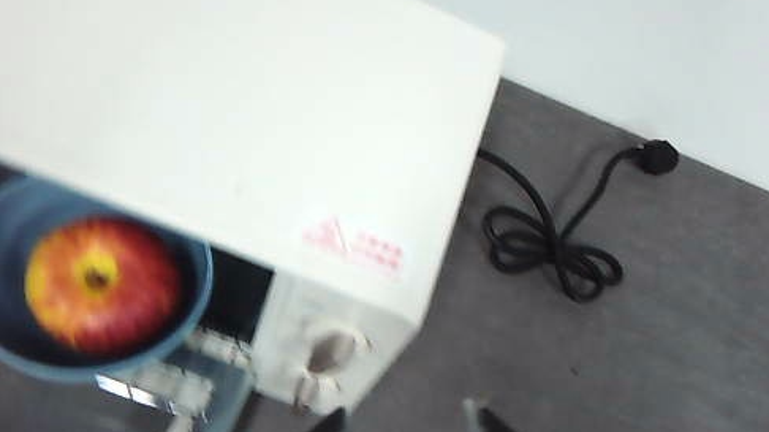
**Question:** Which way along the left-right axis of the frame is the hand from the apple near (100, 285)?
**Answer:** right

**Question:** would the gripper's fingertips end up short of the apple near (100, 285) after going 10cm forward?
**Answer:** yep

